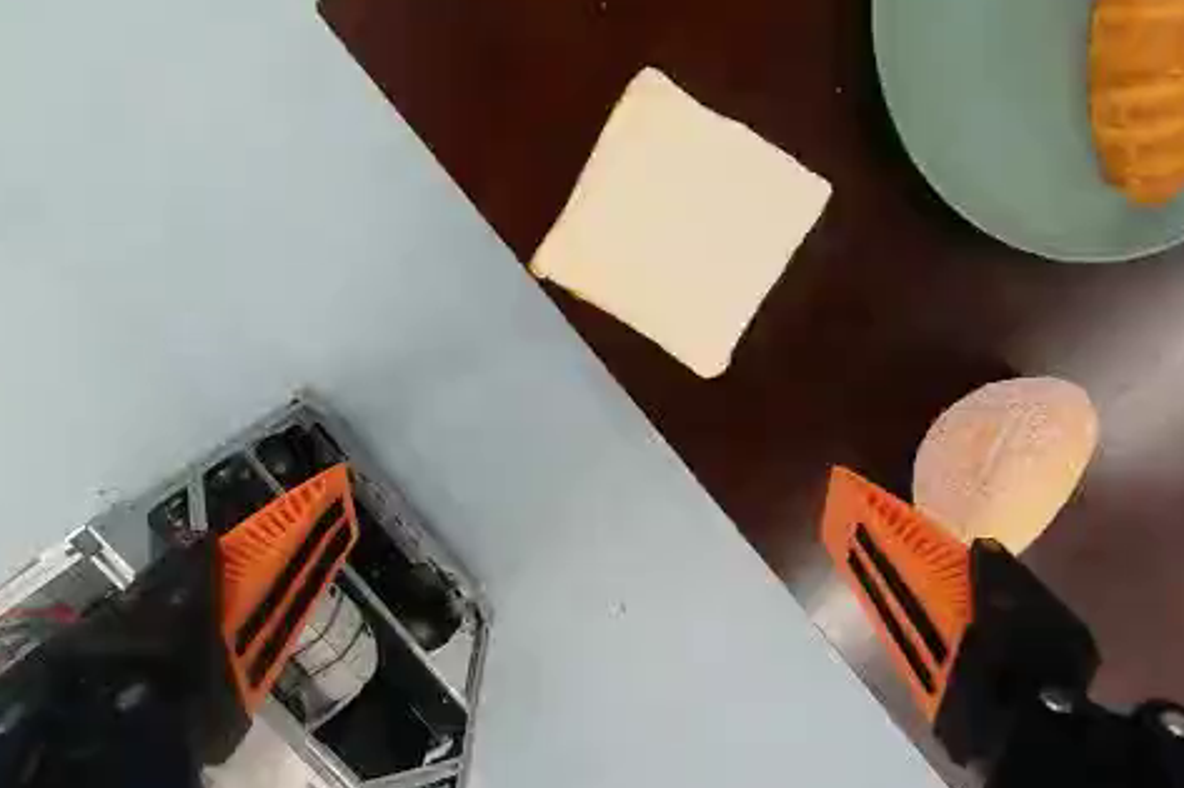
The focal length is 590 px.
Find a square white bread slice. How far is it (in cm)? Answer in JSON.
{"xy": [687, 221], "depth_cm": 29.0}
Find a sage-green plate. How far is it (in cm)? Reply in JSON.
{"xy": [992, 43], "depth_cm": 29.2}
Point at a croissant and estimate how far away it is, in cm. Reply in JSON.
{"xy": [1170, 43], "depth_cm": 26.1}
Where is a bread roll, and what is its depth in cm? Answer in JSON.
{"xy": [1012, 461], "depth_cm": 28.9}
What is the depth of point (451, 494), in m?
1.123
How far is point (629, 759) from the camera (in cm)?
129.6
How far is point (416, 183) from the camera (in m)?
0.983
